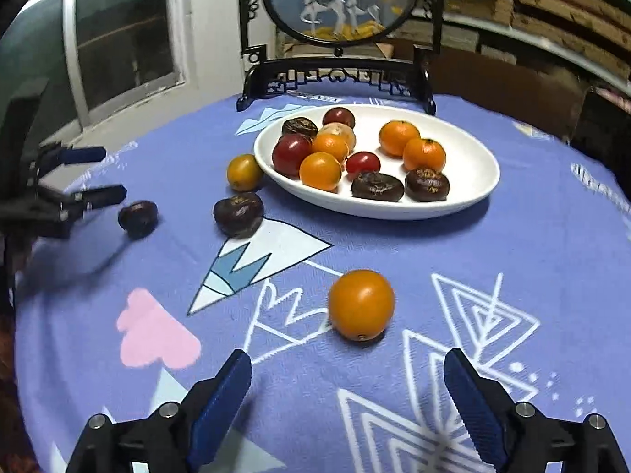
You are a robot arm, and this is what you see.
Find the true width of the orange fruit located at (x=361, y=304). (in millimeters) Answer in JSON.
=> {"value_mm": 35}
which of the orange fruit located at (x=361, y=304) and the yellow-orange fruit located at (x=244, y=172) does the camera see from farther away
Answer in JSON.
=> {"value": "yellow-orange fruit"}
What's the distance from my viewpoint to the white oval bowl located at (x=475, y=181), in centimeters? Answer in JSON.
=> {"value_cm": 25.3}
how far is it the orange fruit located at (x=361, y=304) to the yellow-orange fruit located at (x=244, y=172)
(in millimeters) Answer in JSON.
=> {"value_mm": 179}
